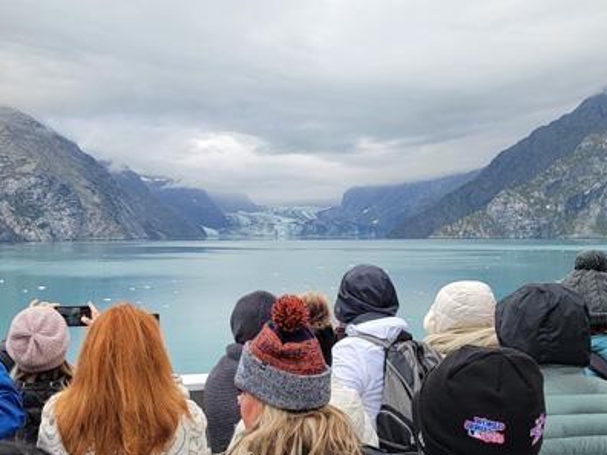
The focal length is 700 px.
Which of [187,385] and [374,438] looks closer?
[374,438]

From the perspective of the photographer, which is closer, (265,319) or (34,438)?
(34,438)

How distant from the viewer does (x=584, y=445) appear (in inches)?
93.6

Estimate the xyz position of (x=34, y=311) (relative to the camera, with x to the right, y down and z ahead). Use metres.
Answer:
(-1.22, 0.38, 3.04)

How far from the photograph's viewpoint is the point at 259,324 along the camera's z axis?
3689mm

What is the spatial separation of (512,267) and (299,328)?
62556 mm

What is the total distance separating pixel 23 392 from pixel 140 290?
3945cm

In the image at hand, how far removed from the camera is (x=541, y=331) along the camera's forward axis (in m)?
2.43

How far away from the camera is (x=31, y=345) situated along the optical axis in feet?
9.70

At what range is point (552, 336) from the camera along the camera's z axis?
2.43 meters

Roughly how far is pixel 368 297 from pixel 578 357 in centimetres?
132

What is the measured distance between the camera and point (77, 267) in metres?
64.0

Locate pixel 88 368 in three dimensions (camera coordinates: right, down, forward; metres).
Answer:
(-0.75, 0.49, 2.33)

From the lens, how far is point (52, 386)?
9.89 feet

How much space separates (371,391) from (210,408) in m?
0.92

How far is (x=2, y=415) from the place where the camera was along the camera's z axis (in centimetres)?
225

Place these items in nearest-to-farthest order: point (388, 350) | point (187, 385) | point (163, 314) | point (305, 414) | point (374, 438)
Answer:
point (305, 414)
point (374, 438)
point (388, 350)
point (187, 385)
point (163, 314)

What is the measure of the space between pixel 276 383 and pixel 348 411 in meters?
0.67

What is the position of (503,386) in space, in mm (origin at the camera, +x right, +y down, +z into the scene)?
(388, 314, 1404)

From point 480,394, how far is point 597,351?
68.2 inches

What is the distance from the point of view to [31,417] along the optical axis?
2.92 metres

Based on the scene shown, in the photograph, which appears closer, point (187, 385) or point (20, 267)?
point (187, 385)

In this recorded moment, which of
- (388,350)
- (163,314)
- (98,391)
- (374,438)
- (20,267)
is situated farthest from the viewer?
(20,267)
